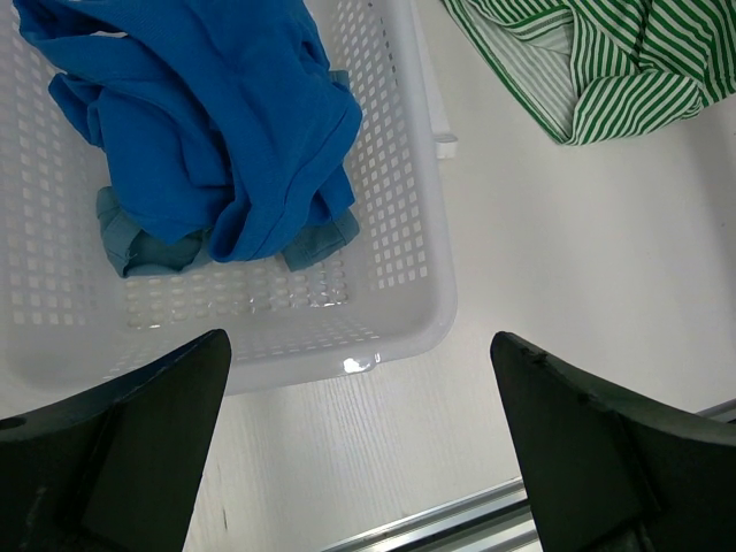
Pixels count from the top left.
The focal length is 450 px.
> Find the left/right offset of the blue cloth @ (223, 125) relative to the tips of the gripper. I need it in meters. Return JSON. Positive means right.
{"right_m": -0.086}
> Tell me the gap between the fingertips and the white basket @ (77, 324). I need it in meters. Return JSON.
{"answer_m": 0.234}
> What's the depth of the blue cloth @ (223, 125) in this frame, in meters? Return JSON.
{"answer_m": 0.265}
